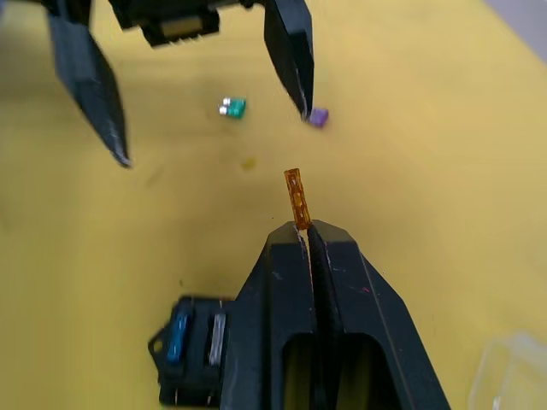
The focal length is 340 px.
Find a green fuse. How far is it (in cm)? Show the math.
Pixel: (232, 108)
Endpoints: (219, 108), (245, 108)
Span in pixels = 245 − 219 = 26 px
Physical span ≈ 2.0 cm
Distance = focal length × physical span ÷ span in pixels = 340 × 2.0 ÷ 26 = 26.2 cm
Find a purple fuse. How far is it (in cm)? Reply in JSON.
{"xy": [318, 116], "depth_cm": 26.1}
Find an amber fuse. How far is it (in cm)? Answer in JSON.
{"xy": [297, 199], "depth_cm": 10.4}
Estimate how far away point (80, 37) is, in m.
0.129
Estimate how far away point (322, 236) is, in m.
0.083
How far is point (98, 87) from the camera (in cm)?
12.5
